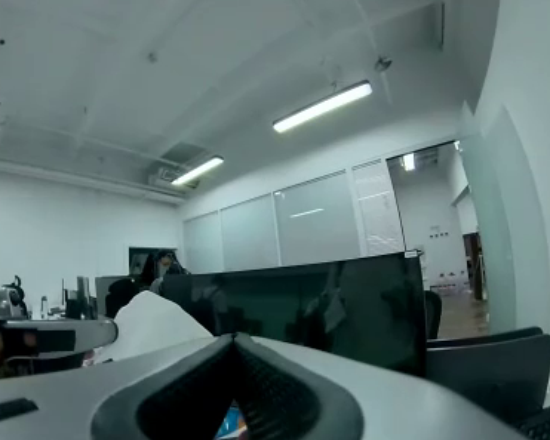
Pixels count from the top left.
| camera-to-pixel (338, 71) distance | 2.59 m. |
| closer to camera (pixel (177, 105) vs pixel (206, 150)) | Pixel (177, 105). |
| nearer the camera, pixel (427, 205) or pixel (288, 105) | Pixel (427, 205). |
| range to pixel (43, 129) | 2.11 m. |
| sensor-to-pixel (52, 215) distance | 2.58 m. |
